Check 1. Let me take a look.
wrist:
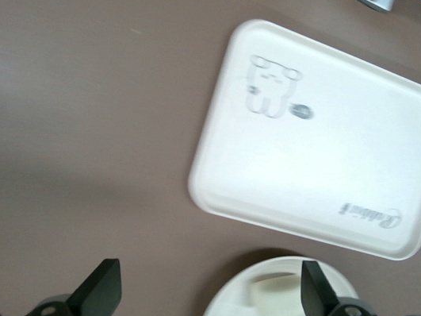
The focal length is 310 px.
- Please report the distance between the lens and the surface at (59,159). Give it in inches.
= 12.7
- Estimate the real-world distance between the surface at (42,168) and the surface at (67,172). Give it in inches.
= 1.0
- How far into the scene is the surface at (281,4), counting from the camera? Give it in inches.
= 13.7
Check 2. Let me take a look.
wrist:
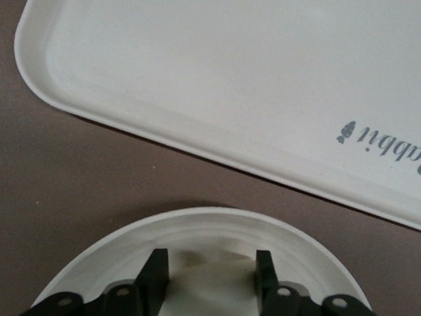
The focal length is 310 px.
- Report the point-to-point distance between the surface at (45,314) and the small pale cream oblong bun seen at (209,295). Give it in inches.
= 2.6
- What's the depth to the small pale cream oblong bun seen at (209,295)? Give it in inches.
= 5.5
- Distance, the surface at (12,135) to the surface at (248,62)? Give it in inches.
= 5.4
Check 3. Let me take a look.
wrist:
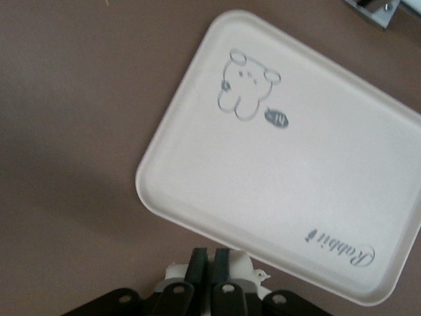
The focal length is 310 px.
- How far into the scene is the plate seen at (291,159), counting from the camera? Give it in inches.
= 12.6
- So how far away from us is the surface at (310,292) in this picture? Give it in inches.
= 12.7
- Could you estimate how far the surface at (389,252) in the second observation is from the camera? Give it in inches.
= 7.4
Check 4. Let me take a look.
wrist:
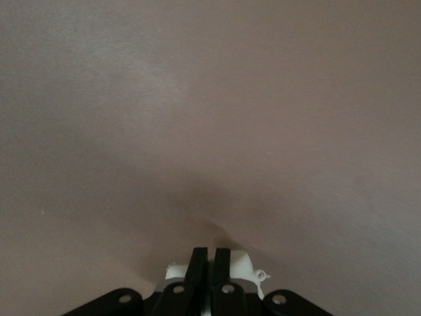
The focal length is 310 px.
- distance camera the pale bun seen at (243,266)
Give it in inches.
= 6.5
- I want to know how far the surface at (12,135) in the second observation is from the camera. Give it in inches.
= 6.7
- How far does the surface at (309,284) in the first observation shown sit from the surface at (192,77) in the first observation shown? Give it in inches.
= 10.2
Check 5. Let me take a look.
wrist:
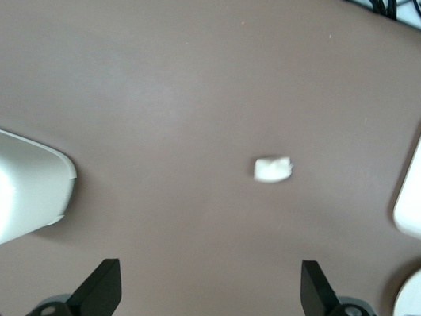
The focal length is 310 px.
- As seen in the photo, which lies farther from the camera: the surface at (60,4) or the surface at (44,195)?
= surface at (60,4)
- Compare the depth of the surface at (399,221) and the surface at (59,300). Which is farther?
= surface at (399,221)
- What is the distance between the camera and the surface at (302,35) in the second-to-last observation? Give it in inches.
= 7.2
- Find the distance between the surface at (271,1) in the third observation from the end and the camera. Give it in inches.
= 12.6
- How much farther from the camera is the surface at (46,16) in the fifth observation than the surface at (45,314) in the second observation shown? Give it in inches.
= 17.5
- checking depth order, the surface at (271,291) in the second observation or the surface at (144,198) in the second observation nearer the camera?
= surface at (271,291) in the second observation
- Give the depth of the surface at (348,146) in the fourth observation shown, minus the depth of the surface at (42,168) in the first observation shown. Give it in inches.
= -5.3
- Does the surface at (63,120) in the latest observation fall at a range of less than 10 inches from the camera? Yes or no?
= no
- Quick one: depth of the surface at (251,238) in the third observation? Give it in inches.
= 12.4
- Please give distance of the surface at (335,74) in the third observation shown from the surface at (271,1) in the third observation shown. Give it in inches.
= 4.1
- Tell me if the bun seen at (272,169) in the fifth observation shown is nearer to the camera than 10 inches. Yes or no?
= no
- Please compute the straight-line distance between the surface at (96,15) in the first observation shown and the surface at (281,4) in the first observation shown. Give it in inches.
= 7.9
